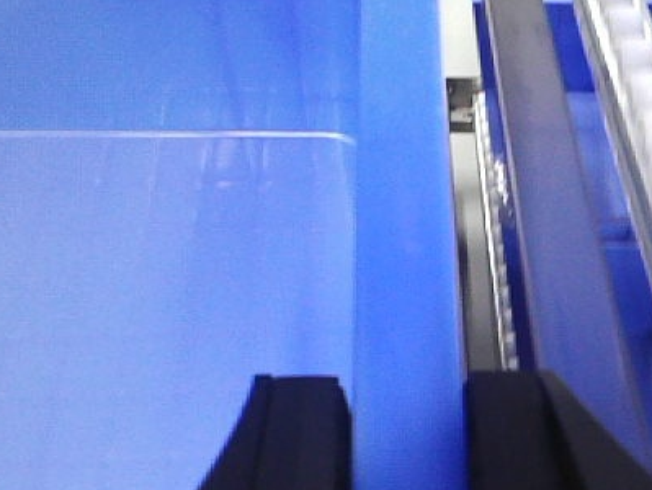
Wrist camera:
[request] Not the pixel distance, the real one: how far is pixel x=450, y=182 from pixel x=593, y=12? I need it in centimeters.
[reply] 43.4 centimeters.
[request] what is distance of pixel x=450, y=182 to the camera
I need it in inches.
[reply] 6.0 inches.
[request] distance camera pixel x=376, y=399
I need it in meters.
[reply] 0.114 meters.
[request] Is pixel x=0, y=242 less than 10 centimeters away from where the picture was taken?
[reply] No.
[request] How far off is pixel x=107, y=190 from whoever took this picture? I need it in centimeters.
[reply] 32.4 centimeters.
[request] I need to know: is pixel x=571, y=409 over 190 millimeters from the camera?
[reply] No.
